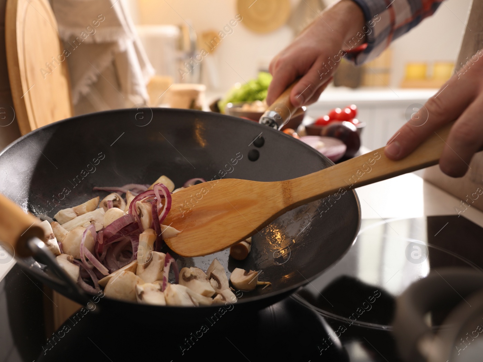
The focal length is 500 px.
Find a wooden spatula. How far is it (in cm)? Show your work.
Position in the image: (269, 201)
Opposite edges: (165, 241), (444, 144)
Span in the image = √((444 − 165)² + (241 − 144)²) = 295 px
Real span ≈ 21.0 cm
Distance from the camera = focal length × real span ÷ span in the image = 500 × 21.0 ÷ 295 = 35.6 cm
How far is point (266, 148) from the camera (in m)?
0.457
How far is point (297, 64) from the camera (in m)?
0.478
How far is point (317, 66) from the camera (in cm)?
47.5
